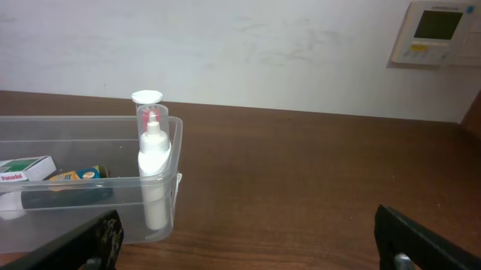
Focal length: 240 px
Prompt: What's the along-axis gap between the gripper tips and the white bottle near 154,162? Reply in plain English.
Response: 13.5 centimetres more.

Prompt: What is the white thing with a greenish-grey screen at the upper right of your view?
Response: A wall-mounted control panel

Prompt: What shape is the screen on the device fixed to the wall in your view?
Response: The screen is rectangular.

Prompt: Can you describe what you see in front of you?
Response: I see a brown wooden surface with a clear plastic bin on the left, holding a small box and a few bottle-like items. Behind it is a pale wall with a white panel mounted at the upper right. The dark tips of my gripper show at the bottom left and right.

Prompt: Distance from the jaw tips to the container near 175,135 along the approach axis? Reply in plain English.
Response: The container near 175,135: 18.5 centimetres.

